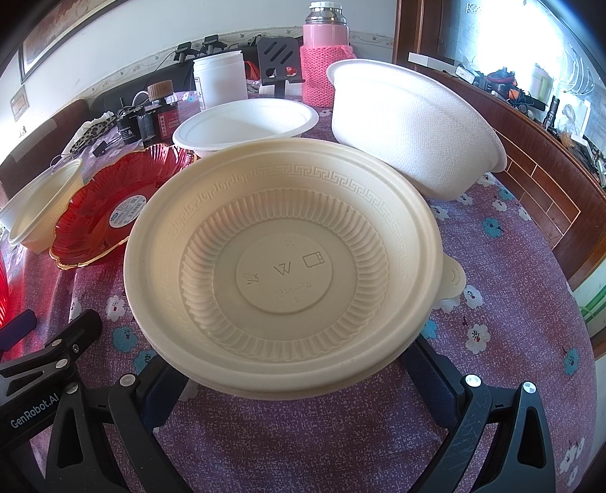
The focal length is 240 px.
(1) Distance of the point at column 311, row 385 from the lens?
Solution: 5.9 cm.
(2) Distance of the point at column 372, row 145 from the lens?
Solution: 13.0 cm.
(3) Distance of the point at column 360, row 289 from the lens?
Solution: 12.7 cm.
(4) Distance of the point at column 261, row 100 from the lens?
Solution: 22.5 cm.
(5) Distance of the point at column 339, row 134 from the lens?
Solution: 14.8 cm.
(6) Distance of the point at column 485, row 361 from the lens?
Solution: 9.5 cm.
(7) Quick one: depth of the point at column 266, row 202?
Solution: 15.6 cm.
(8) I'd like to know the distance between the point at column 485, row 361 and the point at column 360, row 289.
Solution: 9.3 cm.
